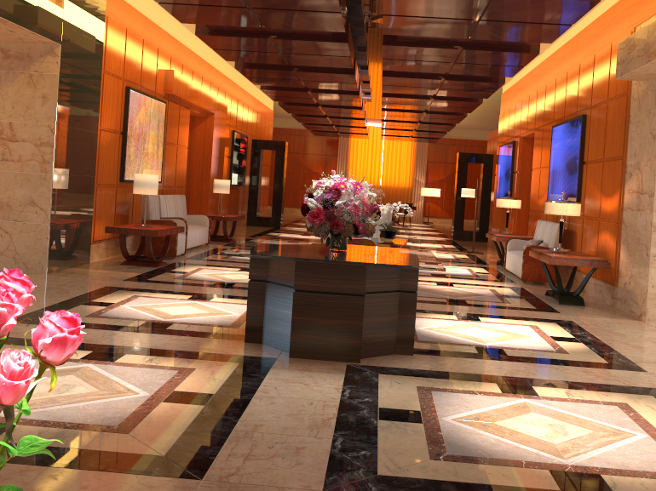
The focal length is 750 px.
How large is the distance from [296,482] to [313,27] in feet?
23.9

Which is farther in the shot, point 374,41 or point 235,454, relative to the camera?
point 374,41

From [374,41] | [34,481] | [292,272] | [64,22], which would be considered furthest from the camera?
[374,41]

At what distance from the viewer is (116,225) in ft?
37.6

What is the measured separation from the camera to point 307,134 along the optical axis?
108ft

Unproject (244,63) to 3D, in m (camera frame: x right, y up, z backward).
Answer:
(-1.50, 3.26, -13.36)

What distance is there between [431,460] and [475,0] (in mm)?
5432

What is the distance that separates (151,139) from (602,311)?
7654 mm

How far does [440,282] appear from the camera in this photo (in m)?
10.8

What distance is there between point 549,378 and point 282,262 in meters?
2.12

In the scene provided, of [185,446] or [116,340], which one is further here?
[116,340]

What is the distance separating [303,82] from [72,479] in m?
12.4

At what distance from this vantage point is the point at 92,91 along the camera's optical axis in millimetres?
9940

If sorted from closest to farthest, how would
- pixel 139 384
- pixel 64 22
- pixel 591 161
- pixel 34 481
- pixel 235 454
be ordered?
1. pixel 34 481
2. pixel 235 454
3. pixel 139 384
4. pixel 64 22
5. pixel 591 161

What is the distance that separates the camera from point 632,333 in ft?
24.9

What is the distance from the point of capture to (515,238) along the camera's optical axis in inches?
511

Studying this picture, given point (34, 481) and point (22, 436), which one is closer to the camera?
point (34, 481)

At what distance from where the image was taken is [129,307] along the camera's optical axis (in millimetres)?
7189

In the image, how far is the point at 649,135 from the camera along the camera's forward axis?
847 centimetres

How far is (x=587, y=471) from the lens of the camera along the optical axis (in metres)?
3.61

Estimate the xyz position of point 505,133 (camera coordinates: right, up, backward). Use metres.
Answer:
(4.35, 2.75, -18.29)

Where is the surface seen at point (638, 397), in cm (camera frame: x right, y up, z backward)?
(205, -101, -504)

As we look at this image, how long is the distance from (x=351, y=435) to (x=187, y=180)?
44.5ft
